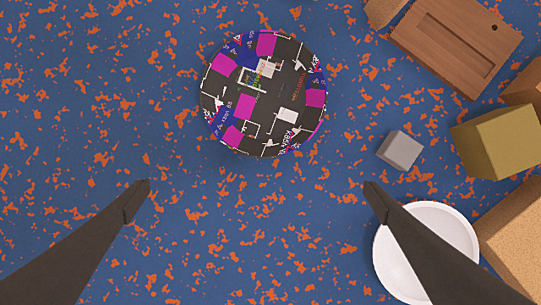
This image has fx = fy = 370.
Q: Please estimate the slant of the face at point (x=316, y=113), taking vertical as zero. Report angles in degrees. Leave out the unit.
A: 35
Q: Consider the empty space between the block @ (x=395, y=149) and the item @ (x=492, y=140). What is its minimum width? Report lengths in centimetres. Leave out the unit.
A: 3.7
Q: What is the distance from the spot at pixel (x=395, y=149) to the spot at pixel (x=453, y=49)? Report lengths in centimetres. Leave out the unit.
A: 11.3
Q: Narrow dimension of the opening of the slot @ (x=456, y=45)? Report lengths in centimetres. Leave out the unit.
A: 1.7
